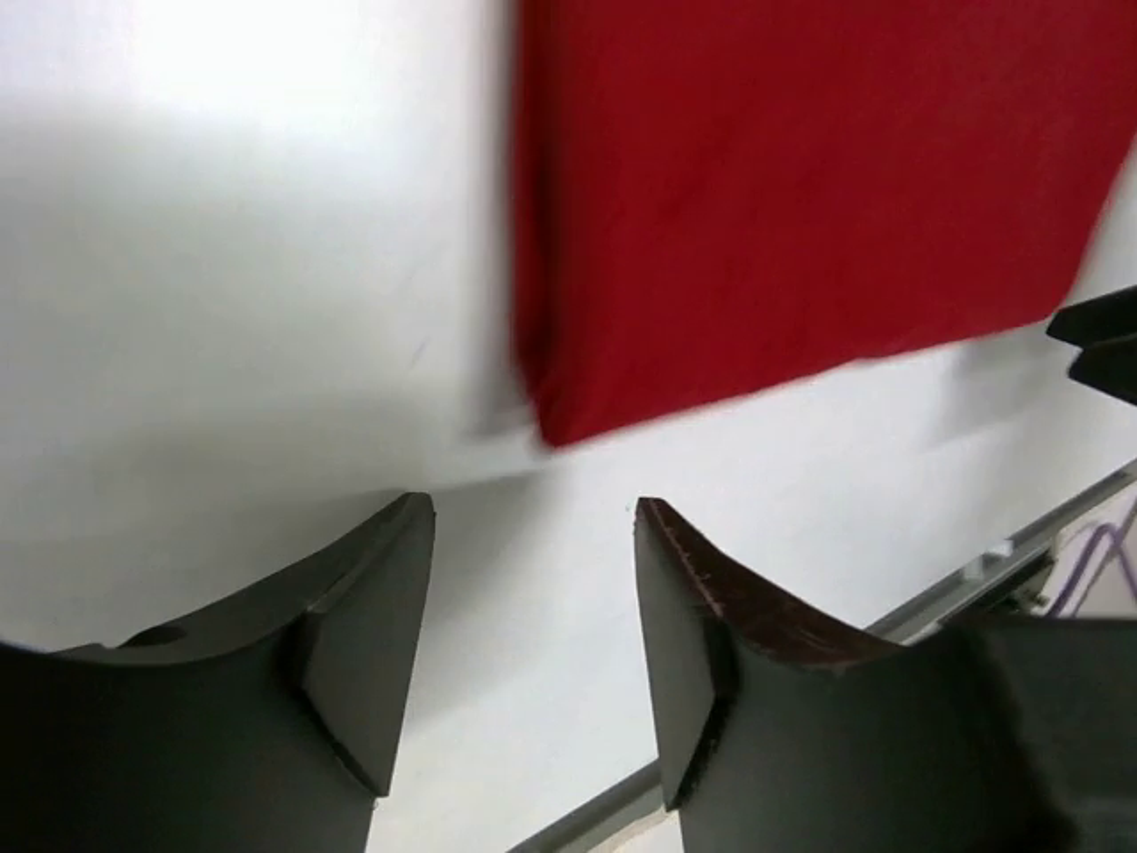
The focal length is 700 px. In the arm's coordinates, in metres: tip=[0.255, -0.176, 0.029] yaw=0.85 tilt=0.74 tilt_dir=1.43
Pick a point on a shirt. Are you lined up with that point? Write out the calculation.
Shirt: at (802, 180)
Going straight down, the gripper lands at: (491, 480)
Gap right in the picture ≈ 0.088 m
Gap up in the picture ≈ 0.057 m
Picture right, in the arm's axes = (cos(yaw), sin(yaw)) = (cos(0.85), sin(0.85)) = (0.660, 0.751)
Picture up, in the arm's axes = (-sin(yaw), cos(yaw)) = (-0.751, 0.660)
Move = gap right × picture right + gap up × picture up = 0.088 × (0.660, 0.751) + 0.057 × (-0.751, 0.660) = (0.015, 0.104) m
Target = tip + move = (0.255, -0.176) + (0.015, 0.104) = (0.270, -0.072) m
Distance to move = √(0.015² + 0.104²) = 0.105 m
Lined up (within 0.02 m)? 0.105 ≥ 0.02, so no
